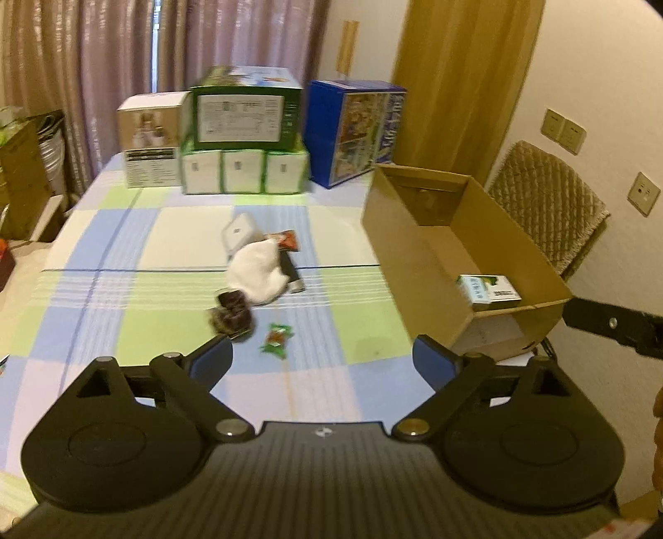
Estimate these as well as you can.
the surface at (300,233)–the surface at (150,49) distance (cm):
131.3
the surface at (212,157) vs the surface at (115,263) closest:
surface at (115,263)
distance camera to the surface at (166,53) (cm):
106.7
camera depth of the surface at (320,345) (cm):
38.7
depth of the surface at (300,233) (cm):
55.0
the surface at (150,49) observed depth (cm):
102.3
